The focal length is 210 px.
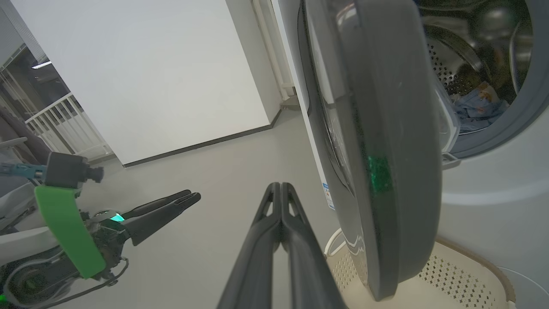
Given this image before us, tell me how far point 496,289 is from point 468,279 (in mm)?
57

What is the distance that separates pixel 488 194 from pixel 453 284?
214mm

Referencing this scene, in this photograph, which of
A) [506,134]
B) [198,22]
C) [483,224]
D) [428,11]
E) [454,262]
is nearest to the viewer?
[506,134]

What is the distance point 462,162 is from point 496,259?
0.174 meters

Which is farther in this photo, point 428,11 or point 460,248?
point 428,11

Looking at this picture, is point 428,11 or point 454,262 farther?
point 428,11

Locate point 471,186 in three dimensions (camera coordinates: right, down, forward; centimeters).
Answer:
(30.5, 5.1, 31.5)

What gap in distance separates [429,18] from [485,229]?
49.1cm

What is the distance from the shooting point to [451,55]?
501mm

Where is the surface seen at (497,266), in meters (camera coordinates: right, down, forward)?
(0.364, 0.184, 0.320)

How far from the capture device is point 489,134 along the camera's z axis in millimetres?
274

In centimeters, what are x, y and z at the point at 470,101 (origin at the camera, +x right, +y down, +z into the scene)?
(42.7, -11.4, 44.1)

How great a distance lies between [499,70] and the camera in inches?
17.55

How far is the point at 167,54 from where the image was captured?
1472mm

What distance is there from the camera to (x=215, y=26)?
138.1 cm

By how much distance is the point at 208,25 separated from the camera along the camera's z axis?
138.5 cm

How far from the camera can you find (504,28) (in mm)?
416

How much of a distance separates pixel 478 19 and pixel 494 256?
497 millimetres

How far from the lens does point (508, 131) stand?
0.836ft

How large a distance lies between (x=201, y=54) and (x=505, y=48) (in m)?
1.525

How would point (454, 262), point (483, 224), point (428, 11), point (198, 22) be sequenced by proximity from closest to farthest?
point (483, 224) < point (454, 262) < point (428, 11) < point (198, 22)

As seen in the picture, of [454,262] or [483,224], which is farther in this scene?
[454,262]

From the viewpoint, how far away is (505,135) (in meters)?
0.260
